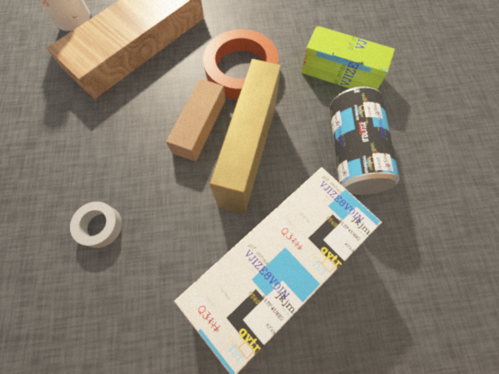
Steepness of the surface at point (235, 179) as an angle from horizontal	0°
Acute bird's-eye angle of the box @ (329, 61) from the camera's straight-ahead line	67°
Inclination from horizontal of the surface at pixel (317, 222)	0°
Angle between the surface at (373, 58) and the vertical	90°
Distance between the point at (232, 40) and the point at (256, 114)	188 millimetres
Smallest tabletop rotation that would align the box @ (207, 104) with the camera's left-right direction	69°
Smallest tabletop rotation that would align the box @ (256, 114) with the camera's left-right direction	75°
